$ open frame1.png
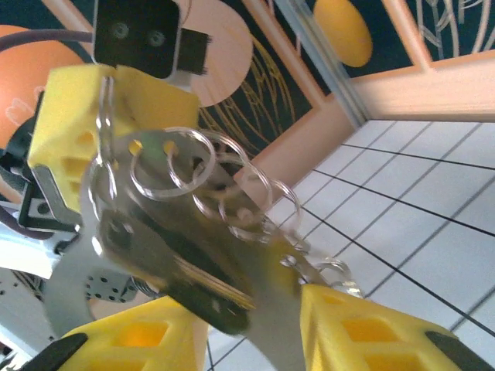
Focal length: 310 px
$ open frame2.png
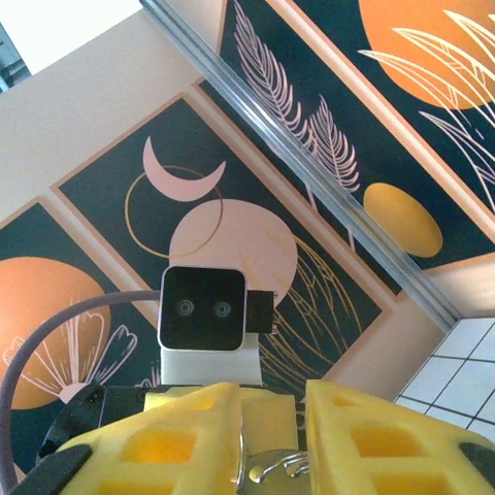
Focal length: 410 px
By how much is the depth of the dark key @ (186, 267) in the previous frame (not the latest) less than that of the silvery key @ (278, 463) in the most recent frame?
3.3 cm.
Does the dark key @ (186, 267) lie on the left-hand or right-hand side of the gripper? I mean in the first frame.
Left.
